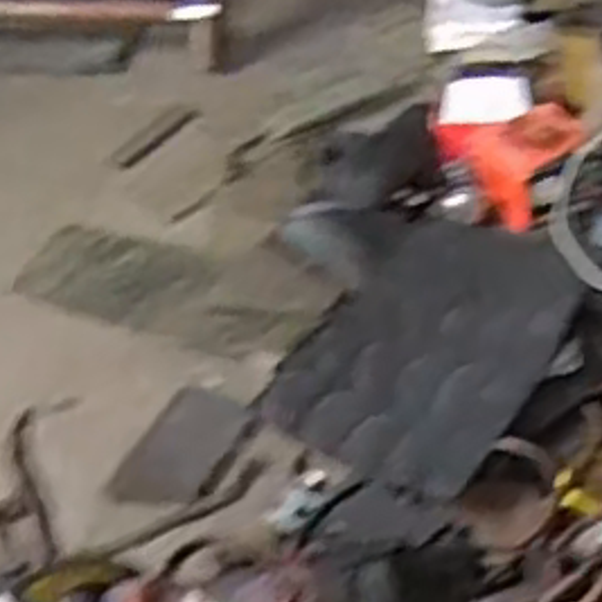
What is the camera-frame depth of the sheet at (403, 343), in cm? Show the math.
Opposite edges: (534, 235), (354, 478)
Real span parallel to the image plane: about 23.7 cm
Span in the image = sqrt((534 - 354)^2 + (478 - 235)^2) = 302 px
Focal length: about 1270 px
Distance from the camera = focal length * real span / span in the image = 1270 * 23.7 / 302 = 99.7 cm
